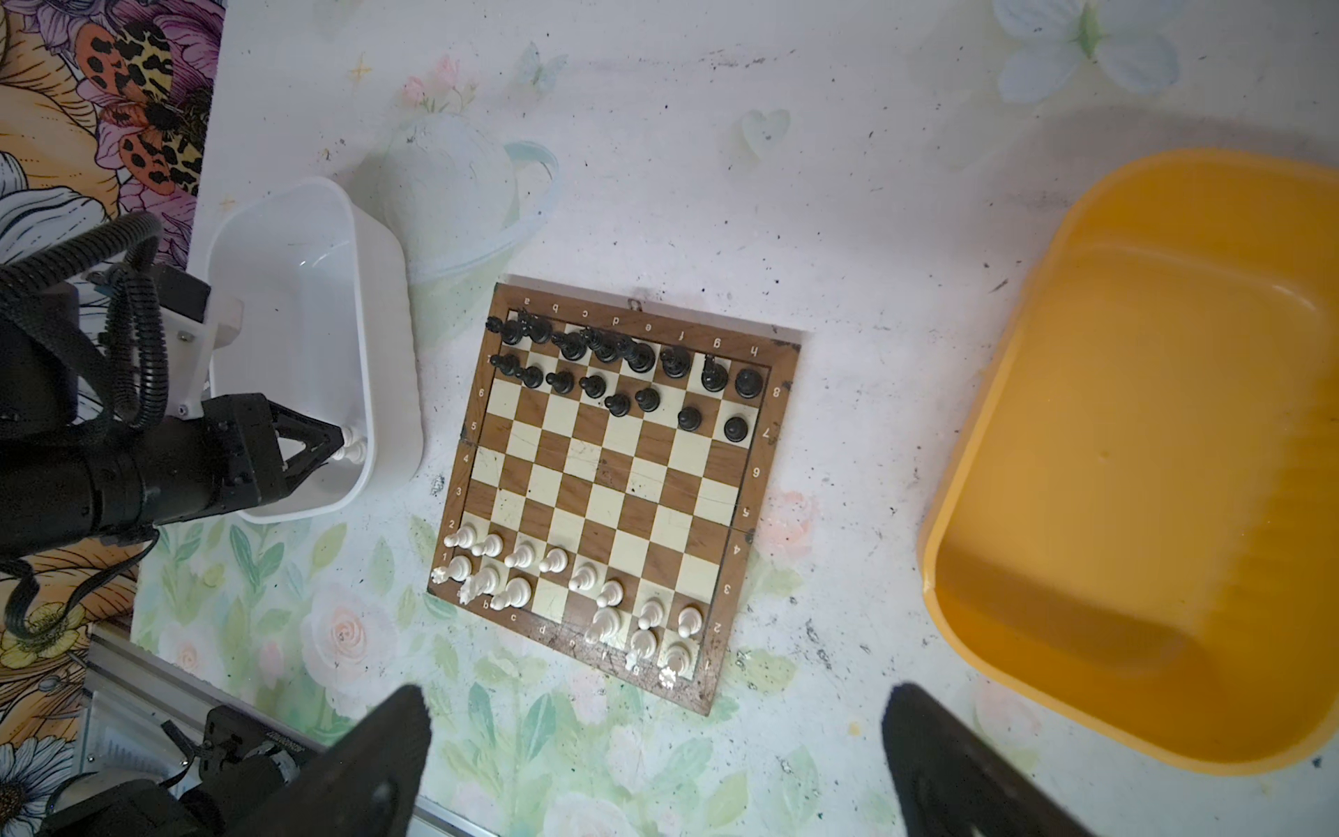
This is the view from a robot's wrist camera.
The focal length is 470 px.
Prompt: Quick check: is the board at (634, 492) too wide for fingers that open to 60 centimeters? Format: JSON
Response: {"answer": false}

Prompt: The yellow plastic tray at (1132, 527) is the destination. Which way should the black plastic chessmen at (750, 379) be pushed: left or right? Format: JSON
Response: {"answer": "right"}

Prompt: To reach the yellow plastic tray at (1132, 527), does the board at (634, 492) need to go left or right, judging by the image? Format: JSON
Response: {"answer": "right"}

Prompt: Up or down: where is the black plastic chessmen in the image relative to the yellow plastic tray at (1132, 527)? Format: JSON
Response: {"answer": "up"}

